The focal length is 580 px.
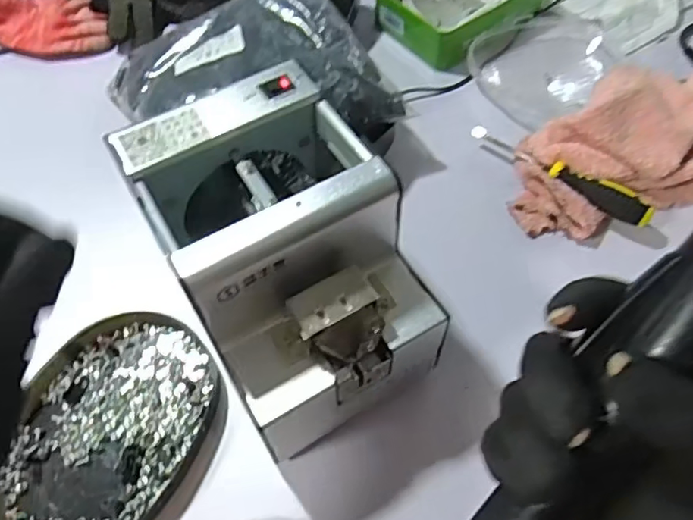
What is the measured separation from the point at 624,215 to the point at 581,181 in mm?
41

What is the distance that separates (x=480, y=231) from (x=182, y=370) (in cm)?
24.9

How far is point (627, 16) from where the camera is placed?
0.572 m

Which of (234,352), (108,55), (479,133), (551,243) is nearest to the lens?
(234,352)

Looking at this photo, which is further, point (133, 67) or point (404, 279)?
point (133, 67)

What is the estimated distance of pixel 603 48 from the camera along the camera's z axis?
550 millimetres

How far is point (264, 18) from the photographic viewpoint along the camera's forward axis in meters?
0.478

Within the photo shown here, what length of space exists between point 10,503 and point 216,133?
0.851 feet

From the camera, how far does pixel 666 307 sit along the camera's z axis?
0.201m

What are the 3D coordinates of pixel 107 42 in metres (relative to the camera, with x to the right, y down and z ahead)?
(-0.239, -0.217, 0.578)

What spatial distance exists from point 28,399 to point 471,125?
0.409 m

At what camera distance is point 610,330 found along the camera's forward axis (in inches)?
8.42

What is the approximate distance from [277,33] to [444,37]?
16.2 cm

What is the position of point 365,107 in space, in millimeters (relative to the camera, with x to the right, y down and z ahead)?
(15, -120, 453)

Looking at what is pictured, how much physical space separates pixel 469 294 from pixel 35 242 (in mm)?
293

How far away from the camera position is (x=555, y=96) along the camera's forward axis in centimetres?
52.5

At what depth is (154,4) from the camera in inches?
23.14

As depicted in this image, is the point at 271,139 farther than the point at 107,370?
No

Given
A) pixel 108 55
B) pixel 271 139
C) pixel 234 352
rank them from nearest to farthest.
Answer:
pixel 234 352 < pixel 271 139 < pixel 108 55

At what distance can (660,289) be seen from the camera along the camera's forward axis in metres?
0.204

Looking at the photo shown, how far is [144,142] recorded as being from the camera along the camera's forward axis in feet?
1.060

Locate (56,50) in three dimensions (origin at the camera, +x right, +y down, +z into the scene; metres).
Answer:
(-0.288, -0.209, 0.575)

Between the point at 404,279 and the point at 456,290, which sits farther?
the point at 456,290
